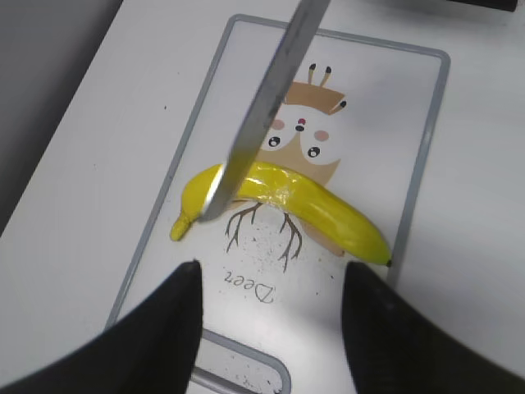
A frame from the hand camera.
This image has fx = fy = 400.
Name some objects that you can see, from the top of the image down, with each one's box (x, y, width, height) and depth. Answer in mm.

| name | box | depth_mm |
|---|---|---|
| white cutting board | [121, 18, 323, 375] | 358 |
| yellow banana | [171, 162, 219, 102] | 326 |

